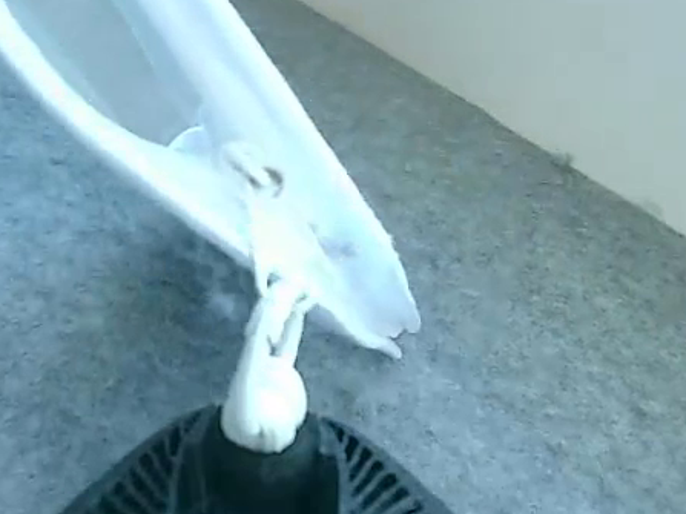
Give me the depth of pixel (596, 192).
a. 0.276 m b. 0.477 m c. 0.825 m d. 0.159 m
b

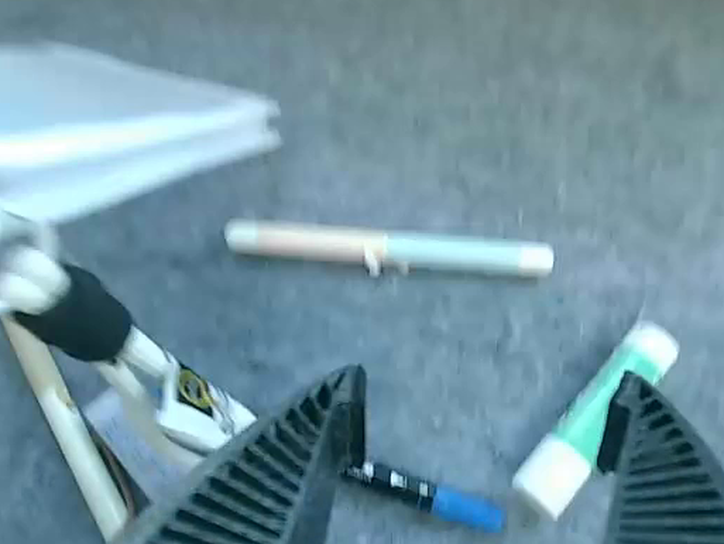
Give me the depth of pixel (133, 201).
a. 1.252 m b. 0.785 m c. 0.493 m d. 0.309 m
d

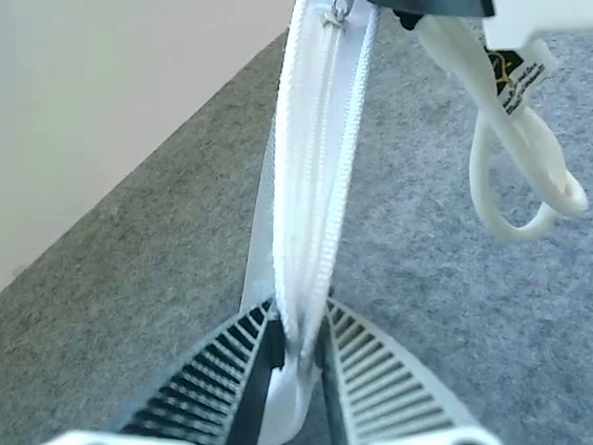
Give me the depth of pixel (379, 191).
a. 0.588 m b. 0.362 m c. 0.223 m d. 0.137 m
b

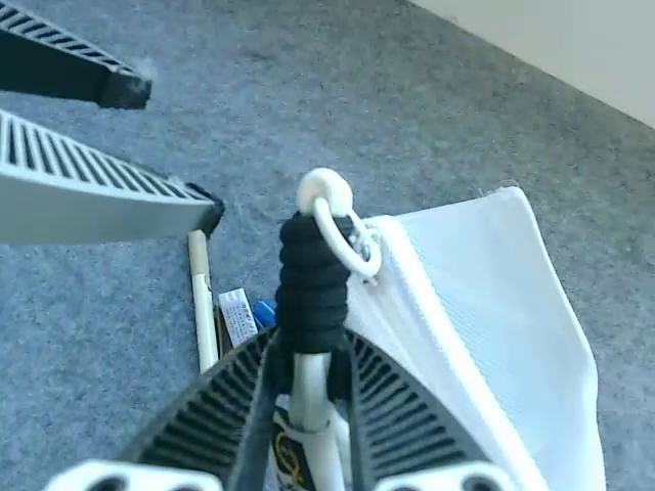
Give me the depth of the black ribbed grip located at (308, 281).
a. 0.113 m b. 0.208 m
a

